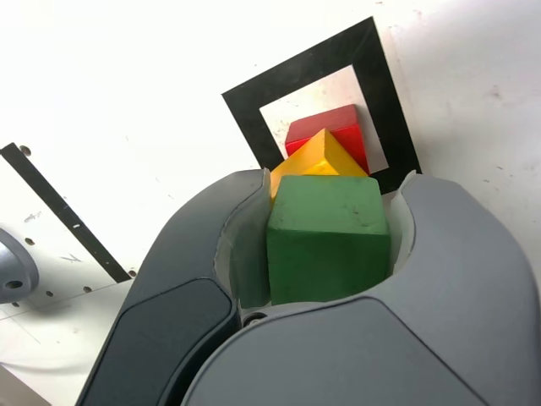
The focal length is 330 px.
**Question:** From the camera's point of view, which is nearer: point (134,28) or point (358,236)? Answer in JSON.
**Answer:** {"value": "point (358,236)"}

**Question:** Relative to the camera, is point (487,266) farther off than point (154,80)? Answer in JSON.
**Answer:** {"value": false}

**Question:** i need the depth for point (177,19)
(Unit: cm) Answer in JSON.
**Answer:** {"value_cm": 19.1}

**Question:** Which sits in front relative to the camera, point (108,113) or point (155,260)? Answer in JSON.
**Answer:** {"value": "point (155,260)"}

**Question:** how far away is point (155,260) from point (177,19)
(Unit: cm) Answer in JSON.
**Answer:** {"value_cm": 16.5}

